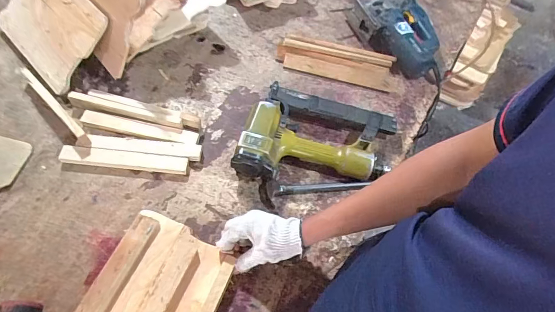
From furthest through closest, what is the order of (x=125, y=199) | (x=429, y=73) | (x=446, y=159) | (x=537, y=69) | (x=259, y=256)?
(x=537, y=69) → (x=429, y=73) → (x=125, y=199) → (x=259, y=256) → (x=446, y=159)

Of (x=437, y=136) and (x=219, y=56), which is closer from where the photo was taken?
(x=219, y=56)

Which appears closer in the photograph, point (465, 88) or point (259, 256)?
point (259, 256)

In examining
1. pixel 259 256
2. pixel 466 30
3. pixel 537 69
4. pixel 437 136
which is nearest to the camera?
pixel 259 256

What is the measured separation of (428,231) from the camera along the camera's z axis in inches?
14.28

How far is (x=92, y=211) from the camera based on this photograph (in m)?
0.619

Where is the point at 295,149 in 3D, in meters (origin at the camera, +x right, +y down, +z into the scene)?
(0.033, -0.012, 0.664)

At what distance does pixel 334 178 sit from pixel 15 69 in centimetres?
71.6

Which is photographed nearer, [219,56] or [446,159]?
[446,159]

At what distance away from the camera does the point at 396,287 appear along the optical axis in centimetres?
33.9

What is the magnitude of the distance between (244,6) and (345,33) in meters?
0.261

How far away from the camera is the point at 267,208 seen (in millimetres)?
644

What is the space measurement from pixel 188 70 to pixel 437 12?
64.4cm

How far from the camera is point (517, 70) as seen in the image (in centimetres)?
176.5

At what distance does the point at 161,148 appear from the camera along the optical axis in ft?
2.219

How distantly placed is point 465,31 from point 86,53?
2.890ft

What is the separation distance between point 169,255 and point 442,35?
2.632 ft

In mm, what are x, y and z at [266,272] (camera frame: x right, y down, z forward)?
(-19, 191, 586)

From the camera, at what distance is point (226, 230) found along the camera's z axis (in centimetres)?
58.3

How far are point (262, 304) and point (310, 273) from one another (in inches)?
3.59

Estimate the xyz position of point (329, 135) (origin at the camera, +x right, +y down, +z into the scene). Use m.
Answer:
(0.108, -0.043, 0.742)

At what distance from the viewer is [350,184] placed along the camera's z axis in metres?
0.671

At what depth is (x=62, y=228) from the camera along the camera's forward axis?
59.6 centimetres
